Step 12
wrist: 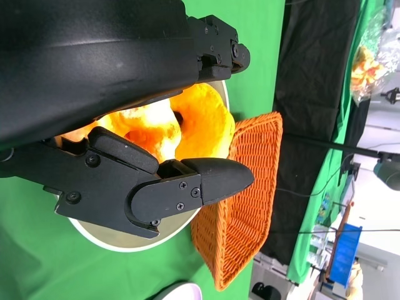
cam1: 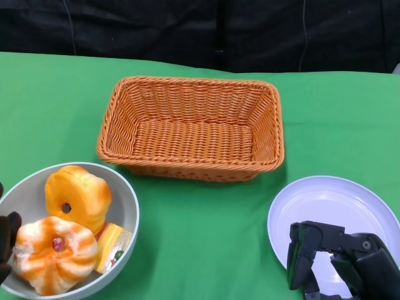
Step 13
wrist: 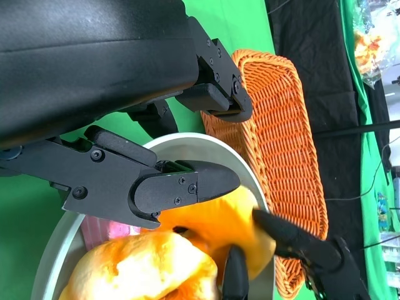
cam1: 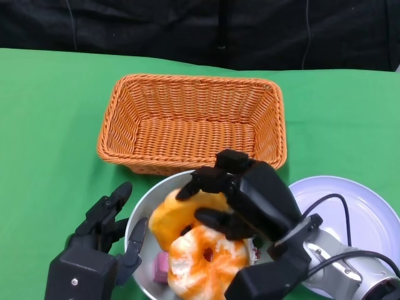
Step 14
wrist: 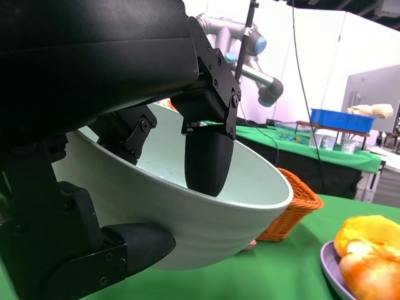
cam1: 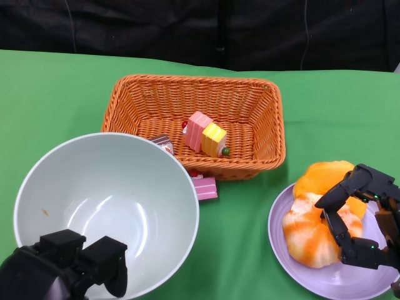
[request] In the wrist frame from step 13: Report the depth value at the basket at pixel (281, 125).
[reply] ~42.4 cm
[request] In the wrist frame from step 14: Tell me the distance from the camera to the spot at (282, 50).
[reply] ~200.8 cm
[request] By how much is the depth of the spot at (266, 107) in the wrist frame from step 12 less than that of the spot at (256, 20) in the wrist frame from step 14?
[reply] 135.6 cm
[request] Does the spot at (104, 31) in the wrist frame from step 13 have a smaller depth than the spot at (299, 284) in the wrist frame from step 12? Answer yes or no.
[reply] yes
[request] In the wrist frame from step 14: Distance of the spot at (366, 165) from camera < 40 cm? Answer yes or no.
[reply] no
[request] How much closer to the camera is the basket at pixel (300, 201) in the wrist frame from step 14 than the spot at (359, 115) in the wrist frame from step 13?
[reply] 44.8 cm
